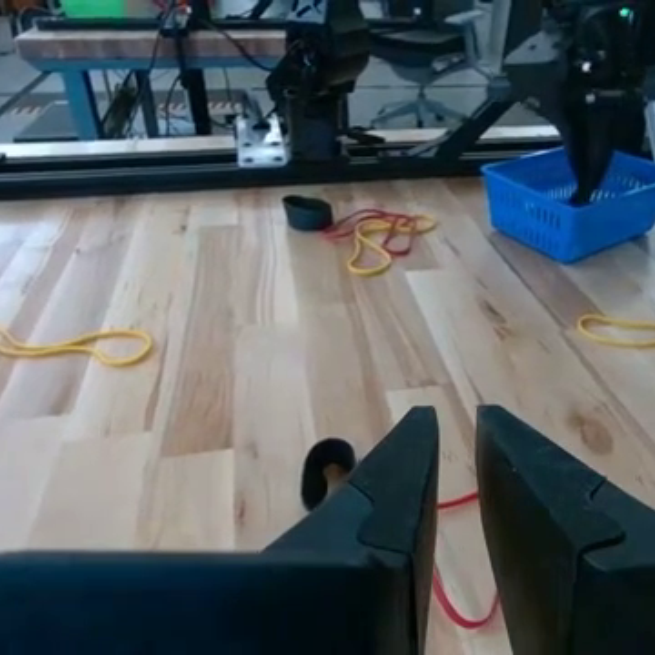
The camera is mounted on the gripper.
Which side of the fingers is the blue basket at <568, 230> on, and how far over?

right: 4.6in

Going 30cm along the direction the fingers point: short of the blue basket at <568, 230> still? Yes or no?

yes

